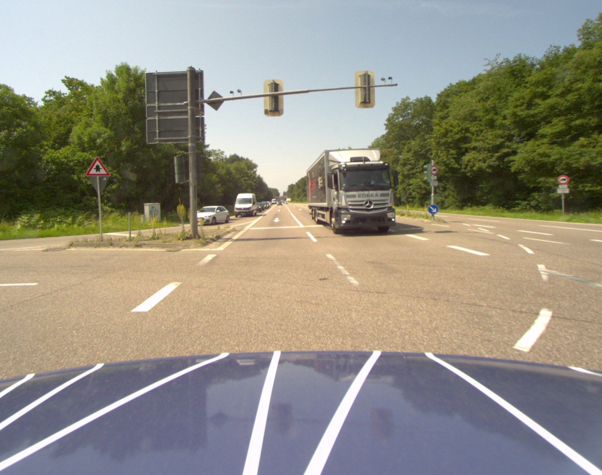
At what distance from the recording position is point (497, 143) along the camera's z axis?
30.8m

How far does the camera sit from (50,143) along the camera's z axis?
75.0ft

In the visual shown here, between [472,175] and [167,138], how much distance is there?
36386mm

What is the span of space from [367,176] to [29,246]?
15177 millimetres

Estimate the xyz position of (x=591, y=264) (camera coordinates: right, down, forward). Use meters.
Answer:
(6.44, 0.55, 7.28)

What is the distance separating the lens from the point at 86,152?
2441 cm

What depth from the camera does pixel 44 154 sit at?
1893 centimetres

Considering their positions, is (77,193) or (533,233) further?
(77,193)

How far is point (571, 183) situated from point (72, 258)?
33.5 m

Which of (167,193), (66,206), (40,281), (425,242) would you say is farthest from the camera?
(167,193)

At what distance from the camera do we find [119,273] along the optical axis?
6.99 m

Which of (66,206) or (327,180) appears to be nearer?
(327,180)

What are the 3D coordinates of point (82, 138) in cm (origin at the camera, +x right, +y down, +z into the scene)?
(-1911, -862, 2347)

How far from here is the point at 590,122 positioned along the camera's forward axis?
961 inches

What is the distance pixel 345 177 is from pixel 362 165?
125 cm

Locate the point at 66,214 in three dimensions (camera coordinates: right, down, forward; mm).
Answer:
(-16184, -1582, 18973)

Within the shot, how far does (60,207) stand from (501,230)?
85.1 feet

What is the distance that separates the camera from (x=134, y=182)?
25.9 m

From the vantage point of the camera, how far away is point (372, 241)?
445 inches

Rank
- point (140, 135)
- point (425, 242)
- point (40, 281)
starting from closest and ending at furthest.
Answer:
point (40, 281) → point (425, 242) → point (140, 135)

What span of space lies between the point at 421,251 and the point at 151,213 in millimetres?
20924

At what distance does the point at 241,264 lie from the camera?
7855 mm

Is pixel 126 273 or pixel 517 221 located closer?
pixel 126 273
